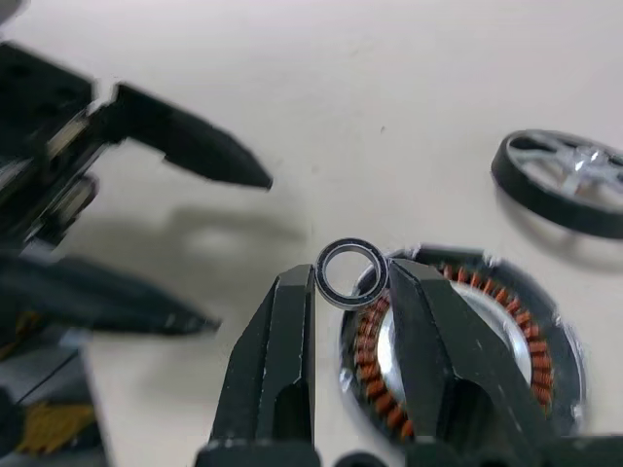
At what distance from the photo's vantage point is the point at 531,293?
167 millimetres

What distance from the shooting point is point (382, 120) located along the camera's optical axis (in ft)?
0.834

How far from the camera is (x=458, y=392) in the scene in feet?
0.204

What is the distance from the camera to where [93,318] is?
108 millimetres

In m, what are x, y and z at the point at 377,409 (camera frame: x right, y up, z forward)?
(0.026, -0.064, 0.140)

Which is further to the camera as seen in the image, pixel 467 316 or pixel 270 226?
pixel 270 226

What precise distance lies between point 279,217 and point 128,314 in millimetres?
111

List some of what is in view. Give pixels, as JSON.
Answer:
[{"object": "small dark bearing ring", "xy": [350, 273]}]

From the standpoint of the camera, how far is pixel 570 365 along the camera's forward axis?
15.0 centimetres

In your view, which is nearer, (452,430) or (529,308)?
(452,430)

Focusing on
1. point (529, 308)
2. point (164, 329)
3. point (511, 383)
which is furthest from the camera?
point (529, 308)

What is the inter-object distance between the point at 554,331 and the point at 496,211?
0.076 metres

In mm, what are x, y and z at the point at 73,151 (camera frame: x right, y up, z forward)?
(-82, 29, 134)

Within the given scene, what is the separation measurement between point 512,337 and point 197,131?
15.6 centimetres

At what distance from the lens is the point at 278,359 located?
65mm

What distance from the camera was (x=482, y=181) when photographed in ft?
0.735

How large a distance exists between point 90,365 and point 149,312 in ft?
0.283

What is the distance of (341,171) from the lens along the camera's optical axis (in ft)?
0.751
